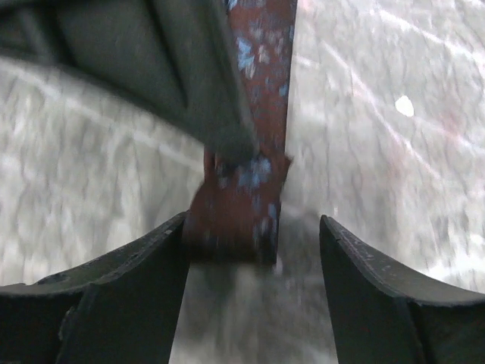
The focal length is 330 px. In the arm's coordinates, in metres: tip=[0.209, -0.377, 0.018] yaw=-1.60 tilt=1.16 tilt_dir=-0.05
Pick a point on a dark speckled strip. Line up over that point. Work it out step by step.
Dark speckled strip: pixel (231, 225)
Spot straight below the gripper: (256, 222)
Gap right in the picture ≈ -0.010 m
Gap up in the picture ≈ -0.004 m
Picture right, in the arm's axes = (cos(yaw), sin(yaw)) = (cos(-1.60), sin(-1.60)) = (-0.029, -1.000)
Picture up, in the arm's axes = (-sin(yaw), cos(yaw)) = (1.000, -0.029)
Move = gap right · picture right + gap up · picture up = -0.010 · (-0.029, -1.000) + (-0.004) · (1.000, -0.029) = (-0.004, 0.010) m
Target = tip + move = (0.209, -0.377) + (-0.004, 0.010) = (0.205, -0.367) m
Distance to move = √((-0.004)² + 0.010²) = 0.011 m
Lined up before moving (within 0.02 m)? 0.011 < 0.02, so yes
